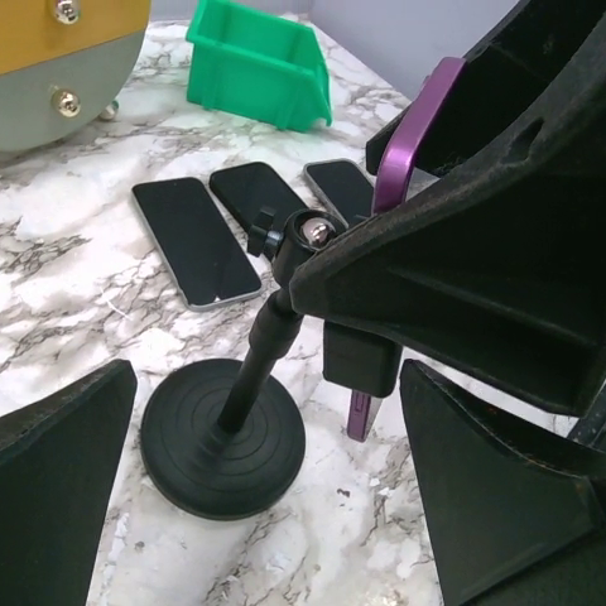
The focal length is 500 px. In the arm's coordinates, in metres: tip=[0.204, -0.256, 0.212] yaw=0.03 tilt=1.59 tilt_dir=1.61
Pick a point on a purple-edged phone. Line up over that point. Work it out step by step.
Purple-edged phone: pixel (395, 169)
Spot straight below the gripper: (180, 550)
Offset right in the image ~ 0.014 m
Offset up in the image ~ 0.021 m
Image right, in the arm's axes = (cos(yaw), sin(yaw)) = (cos(0.03), sin(0.03)) = (1.000, 0.030)
Image up, in the arm's axes = (-sin(yaw), cos(yaw)) = (-0.030, 1.000)
Move = offset right * image right + offset up * image up = 0.014 * (1.000, 0.030) + 0.021 * (-0.030, 1.000) = (0.013, 0.021) m
Goal = tip + move = (0.204, -0.256) + (0.013, 0.021) = (0.217, -0.235) m
Length of the move = sqrt(0.013**2 + 0.021**2) = 0.025 m
Lined up already (within 0.02 m)? 0.025 >= 0.02, so no
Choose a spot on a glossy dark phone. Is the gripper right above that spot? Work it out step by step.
Glossy dark phone: pixel (248, 188)
Spot straight below the gripper: (180, 550)
Offset right in the image ~ 0.017 m
Offset up in the image ~ 0.333 m
Image right, in the arm's axes = (cos(yaw), sin(yaw)) = (cos(0.03), sin(0.03)) = (1.000, 0.030)
Image up, in the arm's axes = (-sin(yaw), cos(yaw)) = (-0.030, 1.000)
Move = offset right * image right + offset up * image up = 0.017 * (1.000, 0.030) + 0.333 * (-0.030, 1.000) = (0.007, 0.334) m
Goal = tip + move = (0.204, -0.256) + (0.007, 0.334) = (0.211, 0.078) m
Length of the move = sqrt(0.007**2 + 0.334**2) = 0.334 m
Lined up (within 0.02 m)? 0.334 >= 0.02, so no
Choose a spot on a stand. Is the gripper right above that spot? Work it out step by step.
Stand: pixel (222, 432)
Spot straight below the gripper: (180, 550)
Offset right in the image ~ 0.015 m
Offset up in the image ~ 0.071 m
Image right, in the arm's axes = (cos(yaw), sin(yaw)) = (cos(0.03), sin(0.03)) = (1.000, 0.030)
Image up, in the arm's axes = (-sin(yaw), cos(yaw)) = (-0.030, 1.000)
Move = offset right * image right + offset up * image up = 0.015 * (1.000, 0.030) + 0.071 * (-0.030, 1.000) = (0.013, 0.071) m
Goal = tip + move = (0.204, -0.256) + (0.013, 0.071) = (0.217, -0.185) m
Length of the move = sqrt(0.013**2 + 0.071**2) = 0.072 m
Lined up (within 0.02 m)? 0.072 >= 0.02, so no
